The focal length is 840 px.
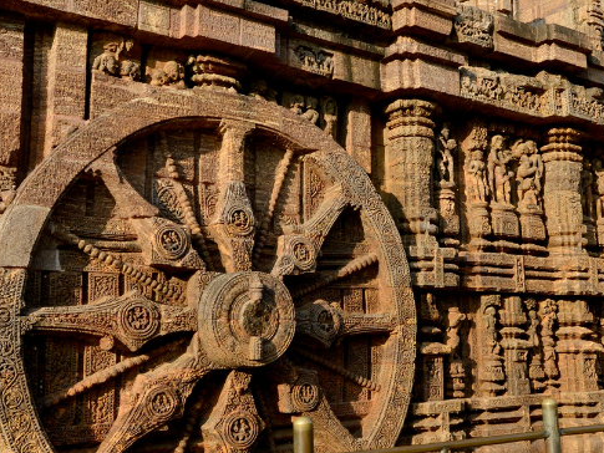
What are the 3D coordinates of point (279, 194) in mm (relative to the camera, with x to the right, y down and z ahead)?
(-134, -214, 5774)

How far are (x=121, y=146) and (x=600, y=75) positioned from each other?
505cm

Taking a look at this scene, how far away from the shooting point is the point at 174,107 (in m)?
5.28

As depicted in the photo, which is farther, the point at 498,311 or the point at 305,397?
the point at 498,311

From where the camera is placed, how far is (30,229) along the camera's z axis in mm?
4590

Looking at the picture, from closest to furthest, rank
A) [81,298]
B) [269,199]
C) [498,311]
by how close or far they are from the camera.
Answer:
[81,298]
[269,199]
[498,311]

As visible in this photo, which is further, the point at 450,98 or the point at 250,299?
the point at 450,98

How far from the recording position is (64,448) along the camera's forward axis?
4.60m

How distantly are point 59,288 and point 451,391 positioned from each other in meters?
3.02

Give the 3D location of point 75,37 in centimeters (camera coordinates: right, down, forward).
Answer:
(-132, -112, 523)

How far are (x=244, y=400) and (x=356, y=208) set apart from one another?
1.60m

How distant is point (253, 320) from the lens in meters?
5.03

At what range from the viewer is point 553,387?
6.92 meters

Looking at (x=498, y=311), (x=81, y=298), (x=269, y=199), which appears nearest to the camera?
(x=81, y=298)

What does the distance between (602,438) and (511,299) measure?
1.39 m

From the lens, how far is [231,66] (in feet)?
18.6

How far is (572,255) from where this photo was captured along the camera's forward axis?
23.2ft

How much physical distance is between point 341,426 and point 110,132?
2.32m

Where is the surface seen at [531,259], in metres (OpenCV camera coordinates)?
(1.95, 0.28, 6.97)

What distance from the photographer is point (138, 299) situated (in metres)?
4.86

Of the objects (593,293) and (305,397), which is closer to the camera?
(305,397)

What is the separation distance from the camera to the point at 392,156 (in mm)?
6585

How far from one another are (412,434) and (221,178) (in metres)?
2.29
